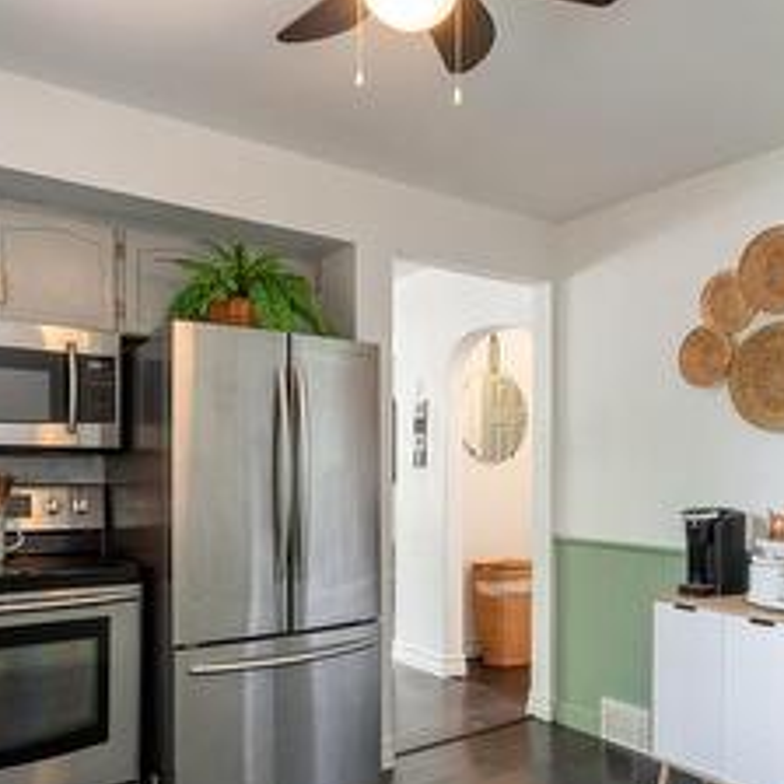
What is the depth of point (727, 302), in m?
3.28
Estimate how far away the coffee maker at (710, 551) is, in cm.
310.0
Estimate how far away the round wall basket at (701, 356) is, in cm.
335.0
